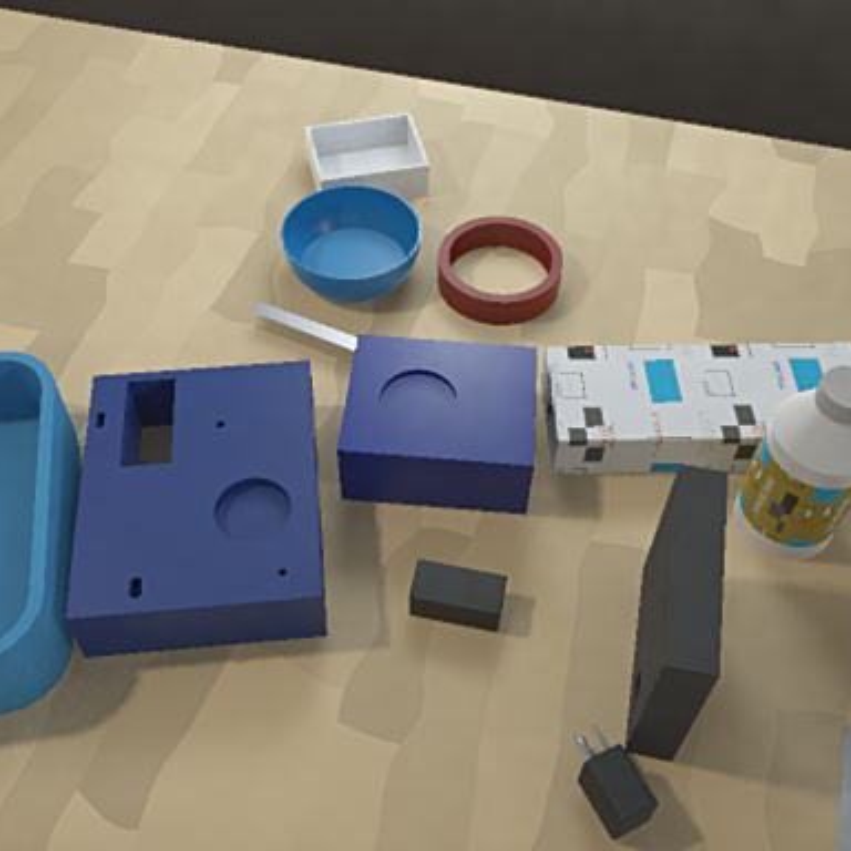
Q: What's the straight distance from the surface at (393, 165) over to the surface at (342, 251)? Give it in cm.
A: 11 cm
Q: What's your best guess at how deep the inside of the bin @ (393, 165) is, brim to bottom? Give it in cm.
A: 3 cm
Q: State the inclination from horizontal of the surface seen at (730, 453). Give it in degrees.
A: 90 degrees
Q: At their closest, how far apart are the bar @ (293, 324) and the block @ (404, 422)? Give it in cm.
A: 1 cm
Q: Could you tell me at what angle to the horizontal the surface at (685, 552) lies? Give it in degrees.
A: 1 degree
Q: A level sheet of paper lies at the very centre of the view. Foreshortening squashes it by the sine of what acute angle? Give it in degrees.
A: 52 degrees
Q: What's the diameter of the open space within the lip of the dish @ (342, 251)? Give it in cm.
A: 10 cm
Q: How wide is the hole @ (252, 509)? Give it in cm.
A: 4 cm
